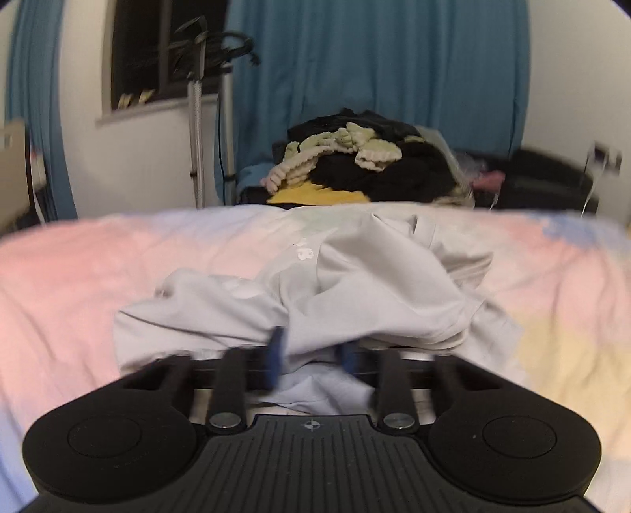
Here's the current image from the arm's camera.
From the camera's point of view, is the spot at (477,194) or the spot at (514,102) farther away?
The spot at (514,102)
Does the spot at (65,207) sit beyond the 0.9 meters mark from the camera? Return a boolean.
True
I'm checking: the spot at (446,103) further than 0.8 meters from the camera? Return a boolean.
True
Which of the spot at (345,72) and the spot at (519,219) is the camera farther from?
The spot at (345,72)
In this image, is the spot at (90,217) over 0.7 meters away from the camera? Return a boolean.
True
